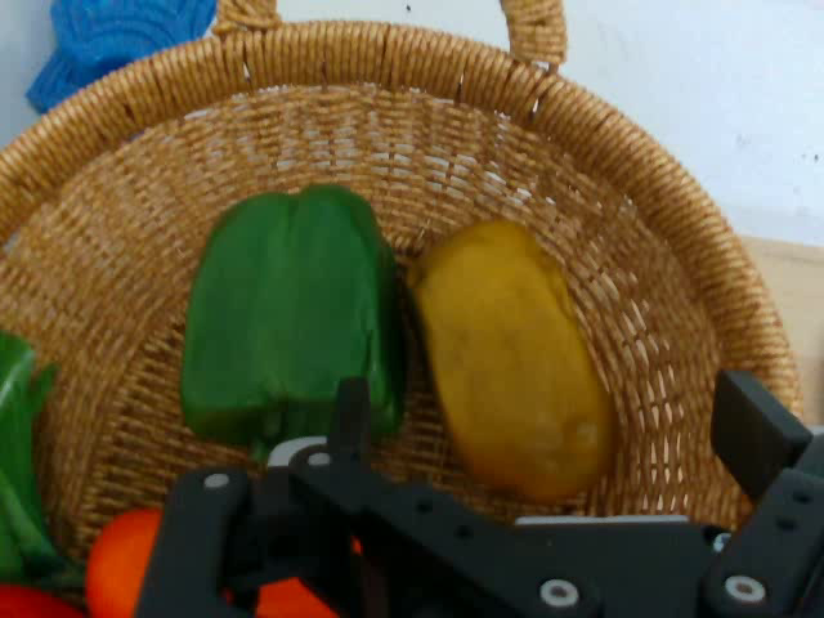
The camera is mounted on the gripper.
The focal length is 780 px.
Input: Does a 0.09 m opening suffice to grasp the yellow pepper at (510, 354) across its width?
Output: Yes
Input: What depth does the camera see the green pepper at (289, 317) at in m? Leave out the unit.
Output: 0.225
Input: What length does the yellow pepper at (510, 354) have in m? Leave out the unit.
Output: 0.089
